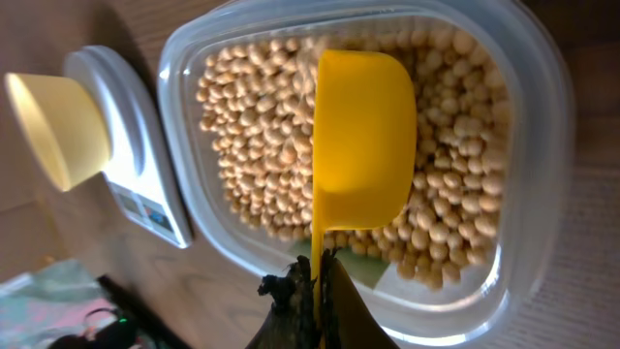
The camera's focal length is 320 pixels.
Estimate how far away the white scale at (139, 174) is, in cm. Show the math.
Actual span ≈ 22.4 cm
Opposite edges: (91, 45), (170, 242)
Span in pixels = √((170 − 91)² + (242 − 45)²) = 212 px
Depth = focal length × actual span ÷ span in pixels = 320 × 22.4 ÷ 212 = 33.8 cm
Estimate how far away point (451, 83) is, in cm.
10.5
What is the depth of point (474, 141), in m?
0.10
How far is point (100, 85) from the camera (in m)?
0.28
